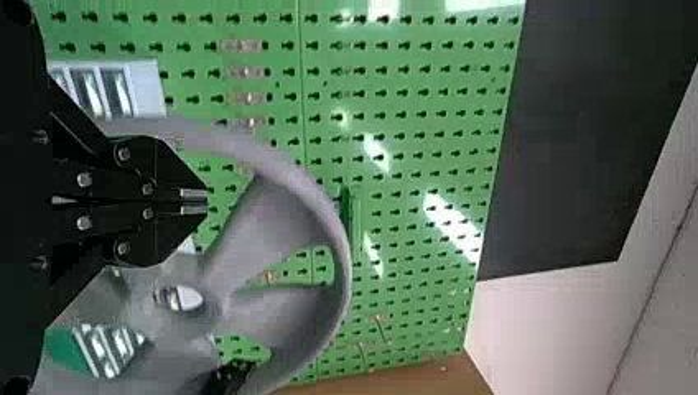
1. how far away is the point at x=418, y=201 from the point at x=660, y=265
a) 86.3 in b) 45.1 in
b) 45.1 in
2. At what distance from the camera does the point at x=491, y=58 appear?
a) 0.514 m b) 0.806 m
b) 0.806 m
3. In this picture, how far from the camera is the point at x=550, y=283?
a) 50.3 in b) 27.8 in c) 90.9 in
a) 50.3 in
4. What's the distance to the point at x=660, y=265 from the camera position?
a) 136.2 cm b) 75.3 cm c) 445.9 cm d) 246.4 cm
a) 136.2 cm
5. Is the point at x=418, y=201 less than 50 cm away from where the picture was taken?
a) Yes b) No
b) No
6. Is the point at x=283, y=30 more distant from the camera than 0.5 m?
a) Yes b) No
a) Yes
